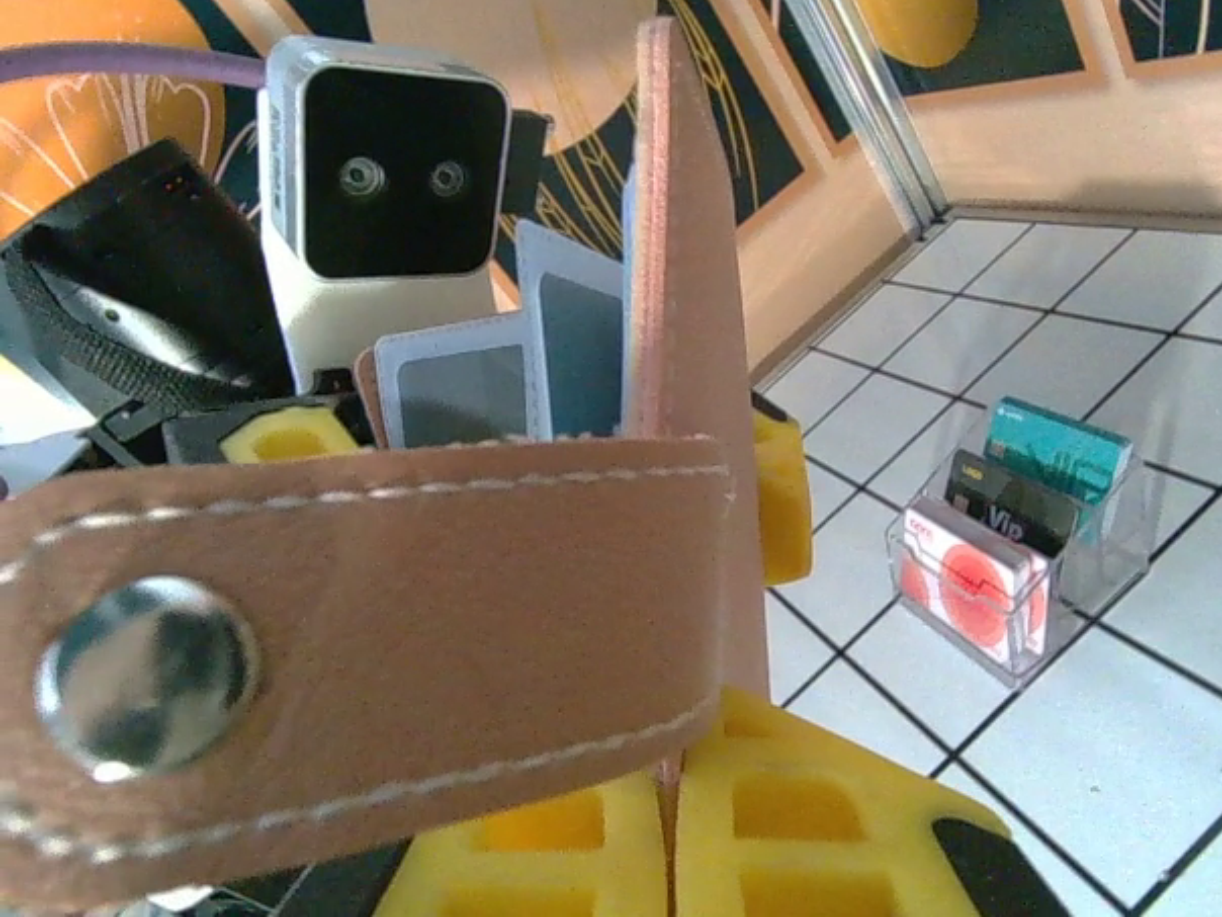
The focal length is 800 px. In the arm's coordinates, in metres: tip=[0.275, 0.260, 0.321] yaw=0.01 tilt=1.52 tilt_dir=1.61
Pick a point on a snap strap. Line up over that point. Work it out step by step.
Snap strap: pixel (365, 634)
Going straight down, the gripper lands: below the image
Offset right in the image ≈ 0.004 m
Offset up in the image ≈ -0.025 m (measured in the arm's xy plane; from this camera angle, the point appears above the landing spot)
Image right, in the arm's axes = (cos(yaw), sin(yaw)) = (cos(0.01), sin(0.01)) = (1.000, 0.010)
Image up, in the arm's axes = (-sin(yaw), cos(yaw)) = (-0.010, 1.000)
Move = offset right · image right + offset up · image up = 0.004 · (1.000, 0.010) + (-0.025) · (-0.010, 1.000) = (0.004, -0.025) m
Goal = tip + move = (0.275, 0.260) + (0.004, -0.025) = (0.279, 0.235) m
Distance to move = √(0.004² + (-0.025)²) = 0.025 m
Lined up before the move (within 0.02 m)? 0.025 ≥ 0.02, so no
